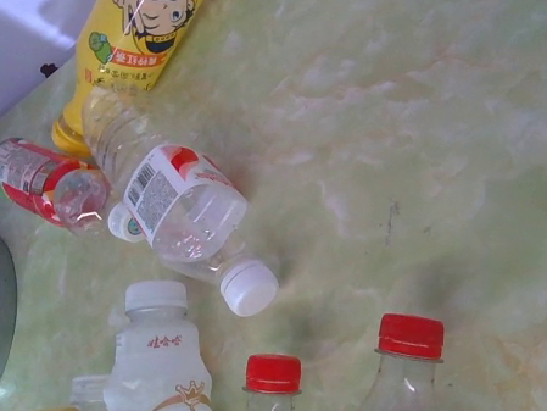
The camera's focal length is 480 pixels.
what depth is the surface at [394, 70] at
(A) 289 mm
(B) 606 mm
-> A
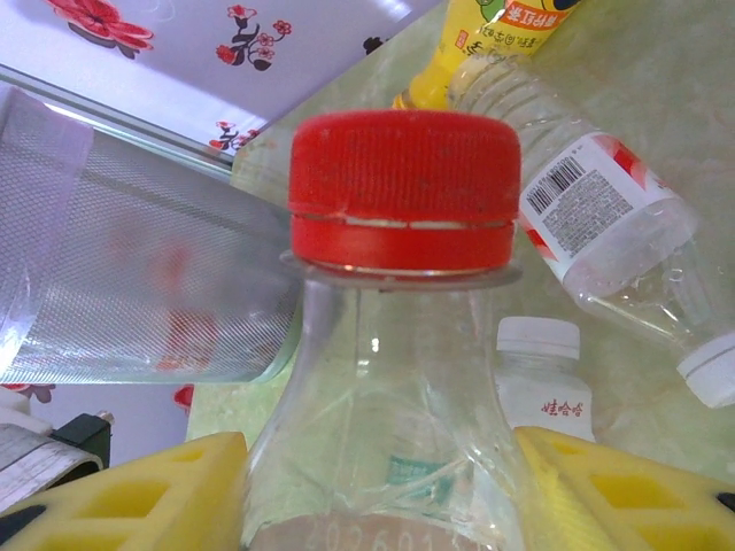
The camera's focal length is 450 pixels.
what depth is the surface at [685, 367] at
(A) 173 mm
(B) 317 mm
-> A
